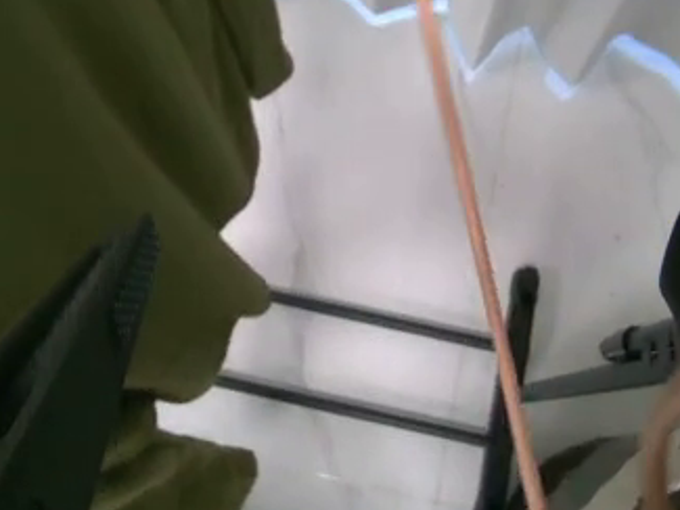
Q1. From pixel (x=344, y=414), how far is pixel (x=220, y=406), in inches?
A1. 7.4

Q2. What's the range from the camera to pixel (x=220, y=406), in inches?
A2. 40.8

Q3. What distance separates pixel (x=406, y=293) from the camera, in inches?
A3. 41.9

